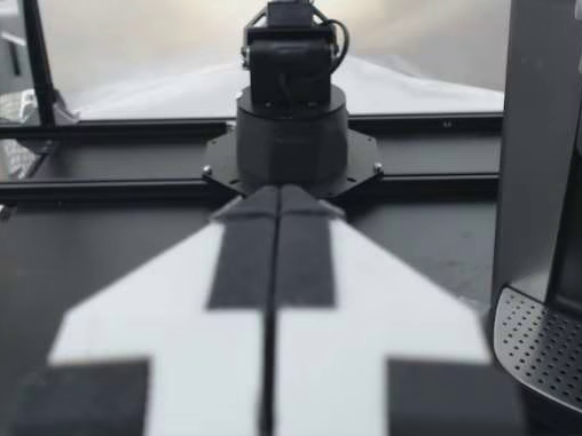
Q: Camera distance of the machine at pixel (566, 98)?
A: approx. 49.6 cm
Q: Camera distance of the spot at pixel (150, 14)?
A: approx. 106.9 cm
Q: Camera distance of the spot at pixel (204, 123)?
A: approx. 94.9 cm
Q: Camera distance of the spot at pixel (300, 84)?
A: approx. 74.2 cm
Q: Camera distance of the spot at pixel (526, 182)?
A: approx. 54.4 cm
